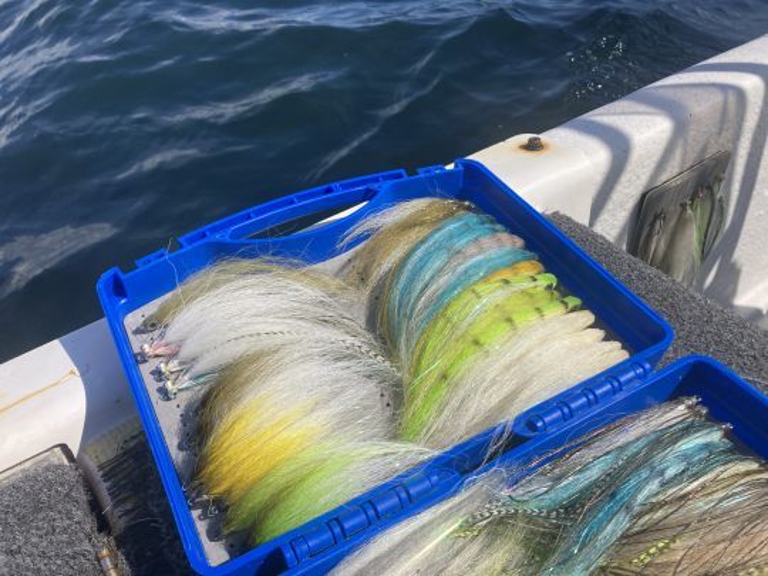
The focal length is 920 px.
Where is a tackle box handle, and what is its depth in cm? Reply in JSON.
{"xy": [297, 209], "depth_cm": 67.4}
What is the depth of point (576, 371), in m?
0.552
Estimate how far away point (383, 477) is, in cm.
50.3
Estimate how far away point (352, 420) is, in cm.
54.9
